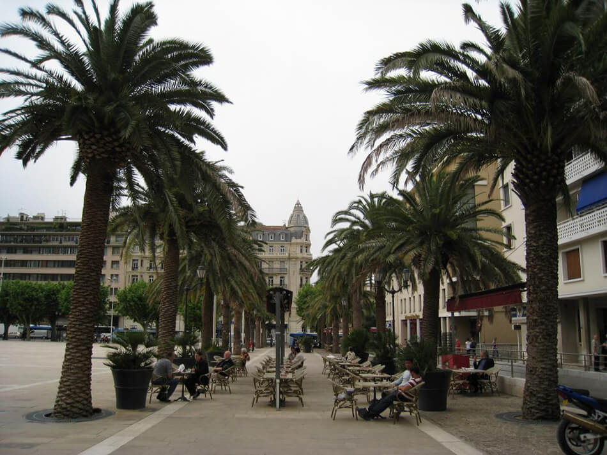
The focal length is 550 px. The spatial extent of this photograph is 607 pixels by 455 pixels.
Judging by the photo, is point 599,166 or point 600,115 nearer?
point 600,115

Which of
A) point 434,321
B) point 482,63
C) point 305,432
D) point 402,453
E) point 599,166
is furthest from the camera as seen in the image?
point 599,166

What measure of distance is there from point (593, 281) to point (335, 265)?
1312 cm

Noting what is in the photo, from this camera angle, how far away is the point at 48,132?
12969 mm

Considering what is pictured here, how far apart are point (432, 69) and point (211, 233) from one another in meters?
12.1

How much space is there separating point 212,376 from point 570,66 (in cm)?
1460

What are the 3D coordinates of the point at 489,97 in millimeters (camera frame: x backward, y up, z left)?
(-12422, 2915, -4185)

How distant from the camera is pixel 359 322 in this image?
32.3 m

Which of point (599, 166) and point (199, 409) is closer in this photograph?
point (199, 409)

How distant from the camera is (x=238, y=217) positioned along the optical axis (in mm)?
16703

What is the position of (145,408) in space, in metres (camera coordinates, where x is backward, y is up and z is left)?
(-13.62, -4.47, 3.88)

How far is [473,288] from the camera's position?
2305cm

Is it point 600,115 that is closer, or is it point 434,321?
point 600,115

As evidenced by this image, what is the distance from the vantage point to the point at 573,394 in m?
8.73

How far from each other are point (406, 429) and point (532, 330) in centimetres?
367

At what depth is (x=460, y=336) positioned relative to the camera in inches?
2008

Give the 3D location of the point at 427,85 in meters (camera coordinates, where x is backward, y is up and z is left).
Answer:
(-13.23, 3.40, -2.98)

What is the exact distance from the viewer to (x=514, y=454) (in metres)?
8.76

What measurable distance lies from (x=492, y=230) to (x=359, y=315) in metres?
12.7

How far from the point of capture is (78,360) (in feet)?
39.5

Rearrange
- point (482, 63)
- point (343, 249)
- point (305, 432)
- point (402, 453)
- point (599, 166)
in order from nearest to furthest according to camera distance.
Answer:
point (402, 453) < point (305, 432) < point (482, 63) < point (599, 166) < point (343, 249)

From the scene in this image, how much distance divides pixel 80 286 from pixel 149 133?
3999mm

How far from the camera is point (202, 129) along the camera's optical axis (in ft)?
50.9
